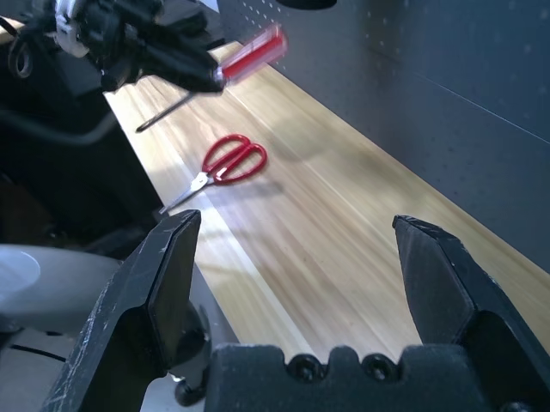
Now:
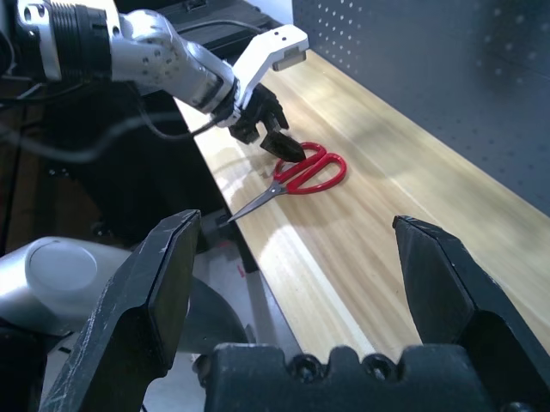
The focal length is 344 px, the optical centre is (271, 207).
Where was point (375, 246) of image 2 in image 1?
[290, 223]
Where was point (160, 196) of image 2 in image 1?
[110, 193]
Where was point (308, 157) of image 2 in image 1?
[233, 148]
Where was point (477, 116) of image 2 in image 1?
[371, 102]
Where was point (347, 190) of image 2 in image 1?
[267, 177]
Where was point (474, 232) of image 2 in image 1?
[371, 203]
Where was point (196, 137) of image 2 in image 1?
[130, 137]
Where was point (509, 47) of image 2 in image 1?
[382, 45]
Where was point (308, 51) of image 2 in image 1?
[234, 43]
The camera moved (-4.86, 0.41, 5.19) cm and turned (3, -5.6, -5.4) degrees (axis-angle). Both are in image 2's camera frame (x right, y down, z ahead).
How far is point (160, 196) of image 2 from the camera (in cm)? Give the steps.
Match in image 1: (110, 193)
Lens distortion: small
Corrected for the turn = (110, 193) rotated by (-3, 5.6, 5.4) degrees = (151, 198)
Shift in x = 151 − 160 = -9 px, too small to triangulate
Depth by eye ≈ 105.6 cm
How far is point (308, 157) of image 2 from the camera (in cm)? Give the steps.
Match in image 1: (233, 148)
Lens distortion: small
Corrected for the turn = (233, 148) rotated by (-3, 5.6, 5.4) degrees = (272, 165)
Shift in x = 272 − 308 = -36 px
Pixels from centre = 272 − 271 = 1 px
Depth = (focal length × move right − pixels from centre × move ahead) / shift = (344 × (-4.86) − 1 × 5.19) / (-36) = (-1671.84 − 5.19) / (-36) = -1677.03 / (-36) = 46.6 cm
